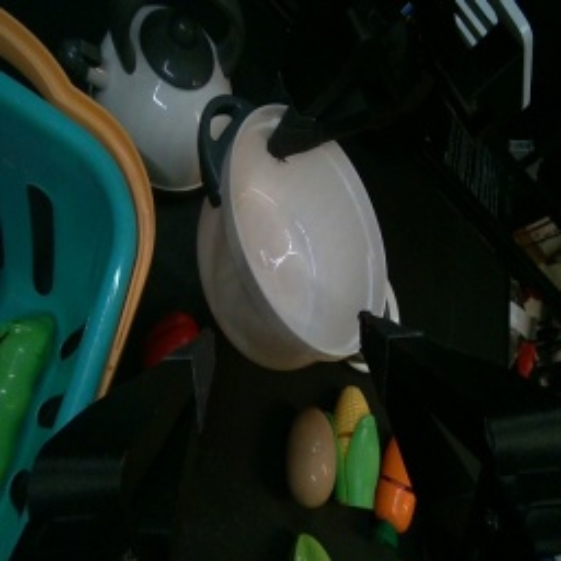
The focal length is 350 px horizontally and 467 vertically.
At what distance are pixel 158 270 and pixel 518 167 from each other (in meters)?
0.644

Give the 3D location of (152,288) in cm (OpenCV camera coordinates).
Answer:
(-10.5, 0.3, 27.8)

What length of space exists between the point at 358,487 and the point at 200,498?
127 mm

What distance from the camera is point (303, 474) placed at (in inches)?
10.41

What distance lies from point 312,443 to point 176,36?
251mm

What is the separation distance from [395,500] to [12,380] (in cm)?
29.7

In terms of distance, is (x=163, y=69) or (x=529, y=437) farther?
(x=163, y=69)

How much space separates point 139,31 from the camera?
0.240 m

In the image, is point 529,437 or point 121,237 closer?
point 529,437

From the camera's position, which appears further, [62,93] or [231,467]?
[231,467]

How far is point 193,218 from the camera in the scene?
12.08 inches

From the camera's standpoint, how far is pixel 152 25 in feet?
0.794

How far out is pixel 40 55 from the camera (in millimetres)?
153

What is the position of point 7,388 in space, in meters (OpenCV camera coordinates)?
(-0.156, 0.045, 0.194)

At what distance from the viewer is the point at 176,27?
0.245 metres

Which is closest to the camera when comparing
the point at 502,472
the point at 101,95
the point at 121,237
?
the point at 502,472

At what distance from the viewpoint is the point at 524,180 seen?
0.621 meters

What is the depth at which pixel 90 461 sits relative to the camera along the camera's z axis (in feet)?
0.230

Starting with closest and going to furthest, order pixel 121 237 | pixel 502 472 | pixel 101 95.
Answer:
pixel 502 472
pixel 121 237
pixel 101 95

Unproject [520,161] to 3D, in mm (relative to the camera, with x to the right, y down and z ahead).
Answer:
(436, -167, 622)

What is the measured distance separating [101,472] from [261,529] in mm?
237

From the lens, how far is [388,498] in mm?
304
